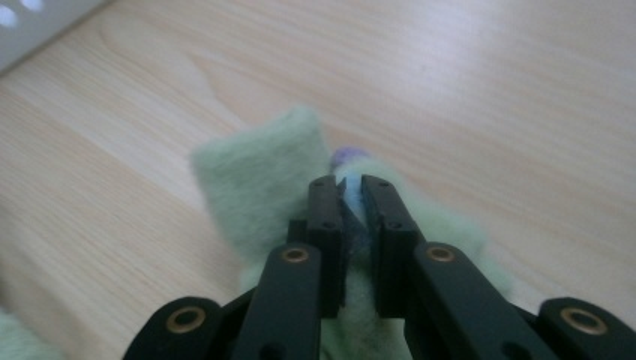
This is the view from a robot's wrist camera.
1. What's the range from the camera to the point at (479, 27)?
approximately 19.7 centimeters
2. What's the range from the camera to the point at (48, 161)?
approximately 15.0 centimeters
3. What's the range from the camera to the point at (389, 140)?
approximately 15.7 centimeters
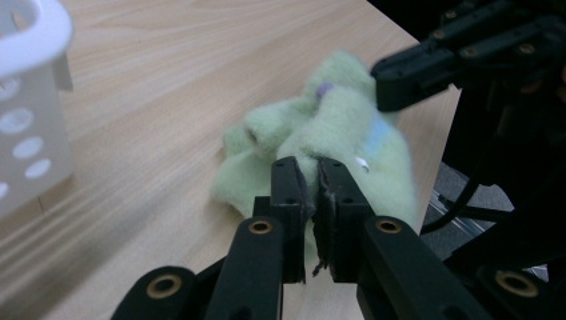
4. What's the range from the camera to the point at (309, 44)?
approximately 28.8 centimeters
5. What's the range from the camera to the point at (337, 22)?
approximately 34.2 centimeters
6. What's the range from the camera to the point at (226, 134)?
approximately 17.6 centimeters
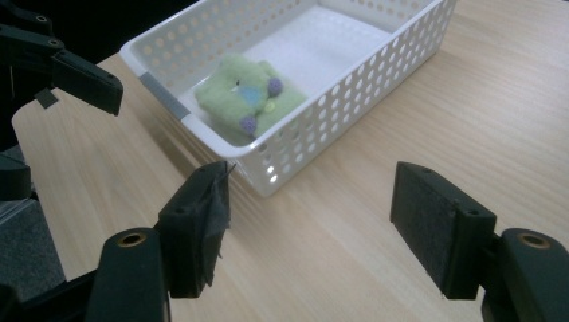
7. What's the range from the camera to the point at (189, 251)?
approximately 6.7 centimeters
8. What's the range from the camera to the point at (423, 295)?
approximately 20.1 centimeters
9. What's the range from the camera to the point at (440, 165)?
approximately 25.3 centimeters
